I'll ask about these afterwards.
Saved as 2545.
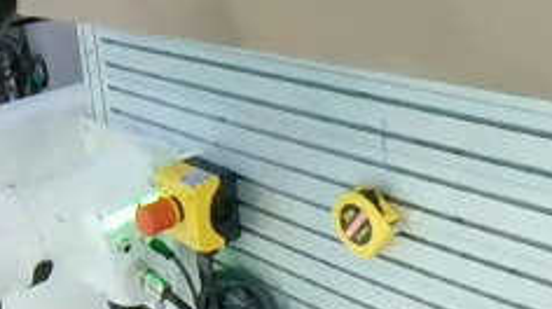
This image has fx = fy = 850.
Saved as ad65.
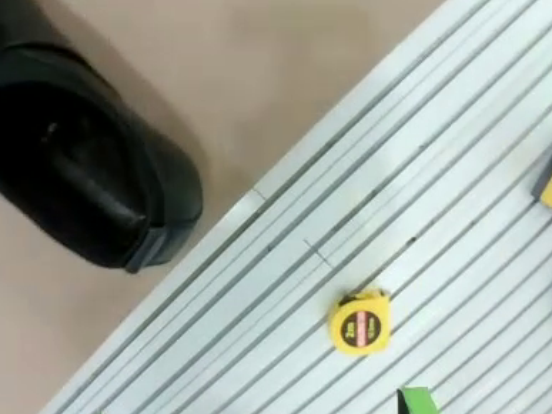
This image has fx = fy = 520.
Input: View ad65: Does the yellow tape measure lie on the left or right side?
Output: Right.
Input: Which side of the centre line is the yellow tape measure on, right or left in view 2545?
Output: Right.
